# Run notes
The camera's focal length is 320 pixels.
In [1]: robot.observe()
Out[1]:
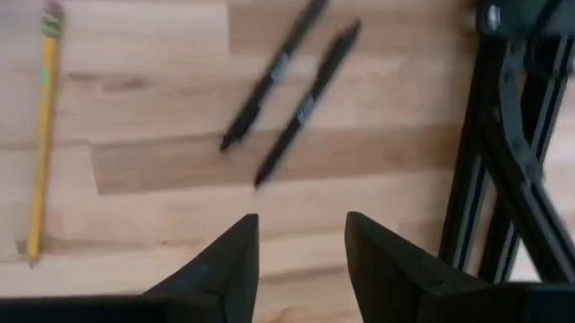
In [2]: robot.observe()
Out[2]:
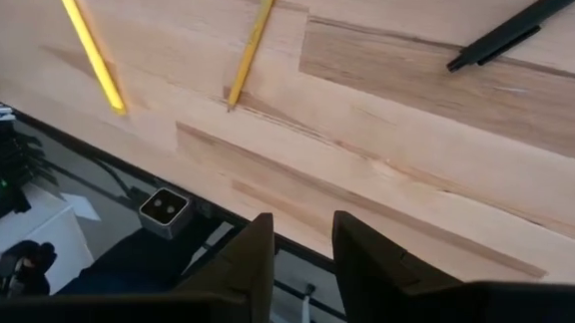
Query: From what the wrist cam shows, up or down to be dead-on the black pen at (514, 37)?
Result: Up.
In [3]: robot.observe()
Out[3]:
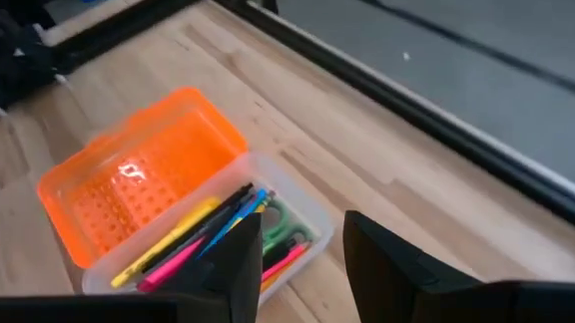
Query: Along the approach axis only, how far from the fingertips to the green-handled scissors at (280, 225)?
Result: 18.2cm.
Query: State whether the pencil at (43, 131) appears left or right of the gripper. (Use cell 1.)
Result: Left.
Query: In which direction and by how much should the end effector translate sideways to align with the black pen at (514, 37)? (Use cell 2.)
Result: Right by 11.5cm.
